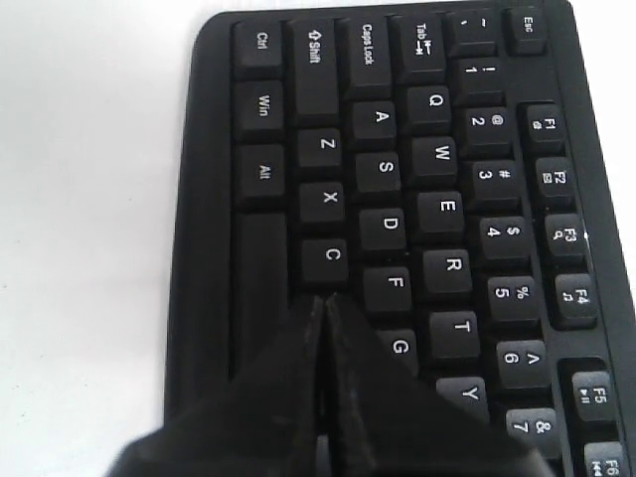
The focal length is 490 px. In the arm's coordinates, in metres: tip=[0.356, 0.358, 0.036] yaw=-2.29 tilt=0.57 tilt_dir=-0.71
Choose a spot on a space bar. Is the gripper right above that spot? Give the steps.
Space bar: at (260, 288)
Going straight down, the gripper lands at: (320, 349)
Gap right in the image ≈ -0.019 m
Gap up in the image ≈ 0.018 m
Image right, in the arm's axes = (cos(yaw), sin(yaw)) = (cos(-2.29), sin(-2.29)) = (-0.659, -0.752)
Image up, in the arm's axes = (-sin(yaw), cos(yaw)) = (0.752, -0.659)
Move = gap right × image right + gap up × image up = -0.019 × (-0.659, -0.752) + 0.018 × (0.752, -0.659) = (0.026, 0.002) m
Target = tip + move = (0.356, 0.358) + (0.026, 0.002) = (0.382, 0.360) m
Distance to move = √(0.026² + 0.002²) = 0.026 m
Lined up (within 0.02 m)? 0.026 ≥ 0.02, so no
